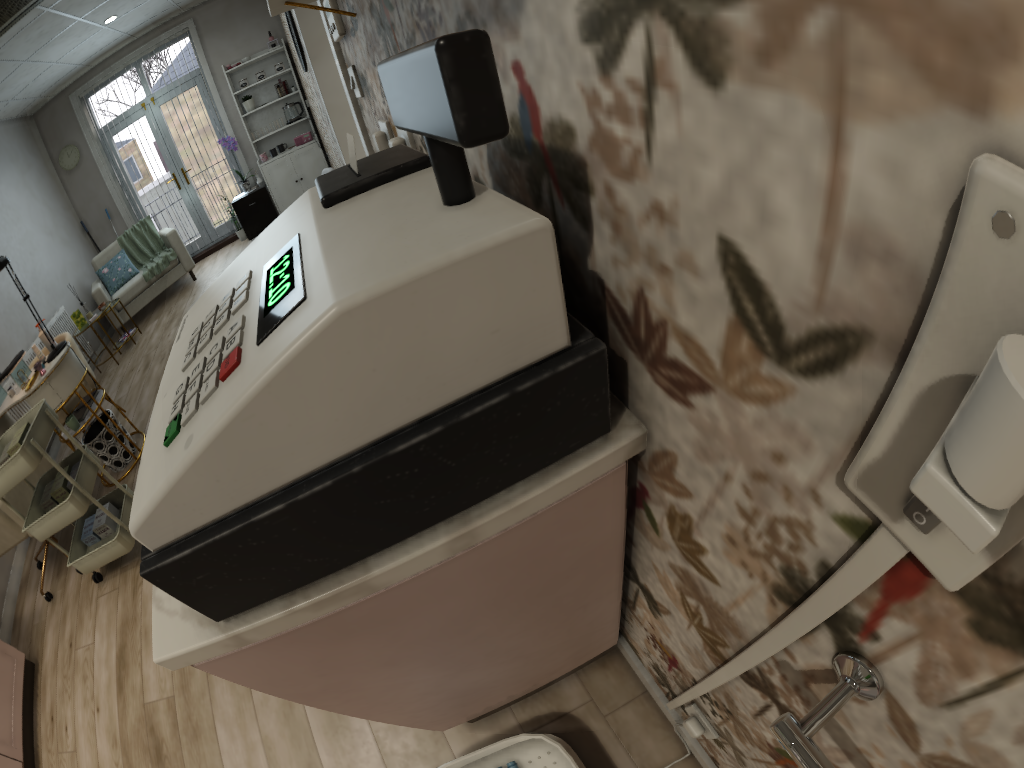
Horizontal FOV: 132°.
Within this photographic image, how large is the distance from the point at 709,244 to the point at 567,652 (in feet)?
2.582

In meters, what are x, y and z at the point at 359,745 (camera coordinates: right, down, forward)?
(-0.409, 0.969, 0.869)

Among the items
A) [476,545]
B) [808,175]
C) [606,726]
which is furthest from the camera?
[606,726]

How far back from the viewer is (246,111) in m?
3.544

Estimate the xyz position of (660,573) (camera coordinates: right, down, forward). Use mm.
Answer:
(185, 236, 500)

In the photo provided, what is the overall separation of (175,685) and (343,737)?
2.417ft

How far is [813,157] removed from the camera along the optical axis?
125 millimetres

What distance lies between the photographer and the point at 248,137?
3877 mm

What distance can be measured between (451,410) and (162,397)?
0.898ft

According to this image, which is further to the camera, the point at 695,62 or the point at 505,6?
the point at 505,6

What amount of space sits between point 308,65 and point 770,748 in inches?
128.86

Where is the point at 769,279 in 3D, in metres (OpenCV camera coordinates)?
(0.119, -0.048, 0.179)

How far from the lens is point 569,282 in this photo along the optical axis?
0.385m

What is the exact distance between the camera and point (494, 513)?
0.339 m

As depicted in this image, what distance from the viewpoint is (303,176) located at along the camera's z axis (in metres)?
4.098

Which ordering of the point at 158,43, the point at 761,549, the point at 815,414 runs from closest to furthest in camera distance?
the point at 815,414
the point at 761,549
the point at 158,43

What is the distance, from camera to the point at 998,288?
6.7cm

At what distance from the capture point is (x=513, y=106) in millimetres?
313

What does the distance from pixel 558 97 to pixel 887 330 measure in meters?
0.241

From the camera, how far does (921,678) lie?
137 mm

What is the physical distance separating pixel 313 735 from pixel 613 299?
135.2cm

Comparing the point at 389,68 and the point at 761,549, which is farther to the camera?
the point at 761,549

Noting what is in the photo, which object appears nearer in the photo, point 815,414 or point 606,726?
point 815,414
